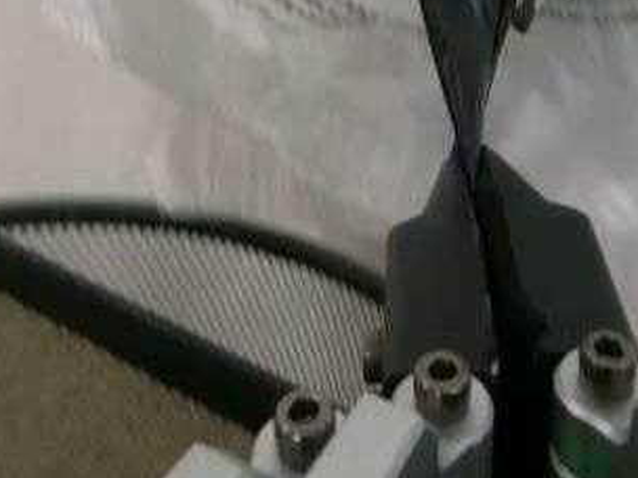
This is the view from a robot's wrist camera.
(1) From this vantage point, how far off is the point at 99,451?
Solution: 0.638 metres
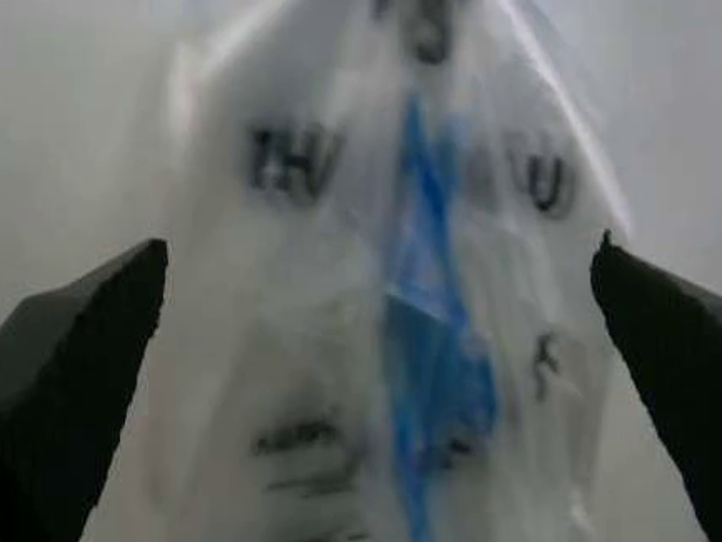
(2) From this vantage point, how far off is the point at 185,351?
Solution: 0.331 metres
